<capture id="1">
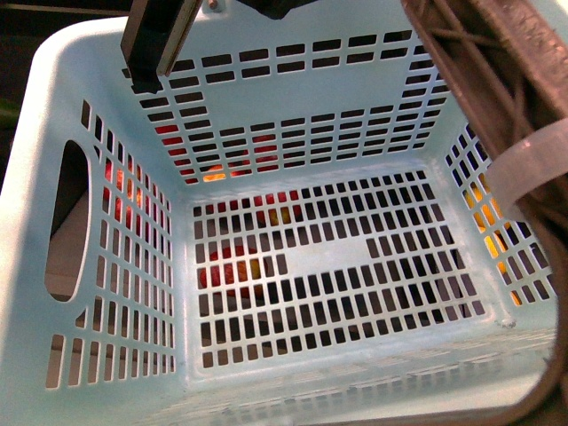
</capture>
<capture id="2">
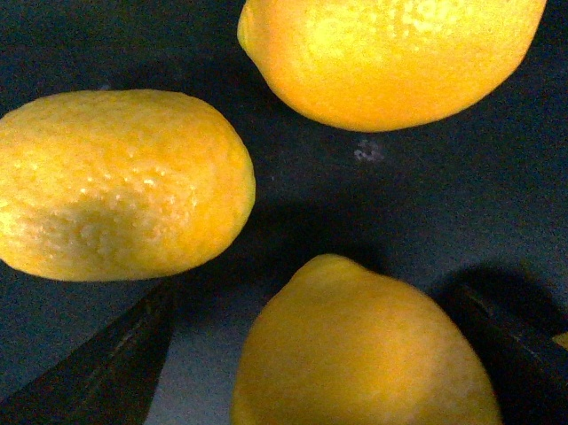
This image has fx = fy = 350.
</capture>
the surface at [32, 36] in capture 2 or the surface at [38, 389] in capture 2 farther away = The surface at [32, 36] in capture 2.
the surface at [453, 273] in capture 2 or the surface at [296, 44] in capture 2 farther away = The surface at [453, 273] in capture 2.
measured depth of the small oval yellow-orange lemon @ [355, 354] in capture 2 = 6.7 cm.
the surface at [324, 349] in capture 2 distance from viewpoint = 7.0 cm.
